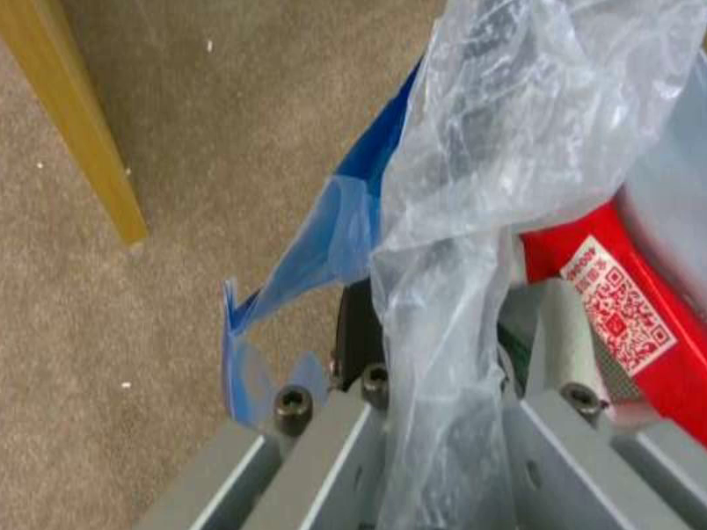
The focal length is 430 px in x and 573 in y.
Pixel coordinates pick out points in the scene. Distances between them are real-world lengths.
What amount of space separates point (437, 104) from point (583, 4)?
0.039 m

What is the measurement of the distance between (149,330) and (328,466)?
0.415 metres

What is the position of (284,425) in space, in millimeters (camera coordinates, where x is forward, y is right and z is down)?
(95, -15, 27)

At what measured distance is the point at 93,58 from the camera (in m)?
0.547

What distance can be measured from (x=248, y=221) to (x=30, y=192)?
0.765 feet

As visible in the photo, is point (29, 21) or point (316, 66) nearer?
point (29, 21)

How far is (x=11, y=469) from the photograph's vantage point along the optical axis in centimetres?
38.4

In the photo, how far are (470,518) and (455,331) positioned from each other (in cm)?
3.0

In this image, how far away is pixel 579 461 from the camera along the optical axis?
72 millimetres

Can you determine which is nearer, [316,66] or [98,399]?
[98,399]

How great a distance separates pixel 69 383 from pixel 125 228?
0.407 feet

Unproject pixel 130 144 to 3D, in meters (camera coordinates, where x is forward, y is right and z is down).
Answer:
(0.511, -0.263, -0.106)

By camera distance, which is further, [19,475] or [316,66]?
[316,66]

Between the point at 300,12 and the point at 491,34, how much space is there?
0.584 metres

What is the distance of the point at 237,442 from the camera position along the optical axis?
0.269ft

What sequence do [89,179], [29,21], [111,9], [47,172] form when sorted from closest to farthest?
[29,21] → [89,179] → [47,172] → [111,9]

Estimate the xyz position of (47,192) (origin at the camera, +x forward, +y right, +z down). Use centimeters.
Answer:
(47.3, -33.5, -5.9)

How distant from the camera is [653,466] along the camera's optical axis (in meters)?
0.073

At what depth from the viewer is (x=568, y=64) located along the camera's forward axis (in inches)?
3.94

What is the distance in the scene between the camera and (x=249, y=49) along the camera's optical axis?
59.6cm

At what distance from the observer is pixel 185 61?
57.4cm

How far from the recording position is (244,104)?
56.1cm

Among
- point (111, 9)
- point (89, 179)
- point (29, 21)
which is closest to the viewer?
point (29, 21)
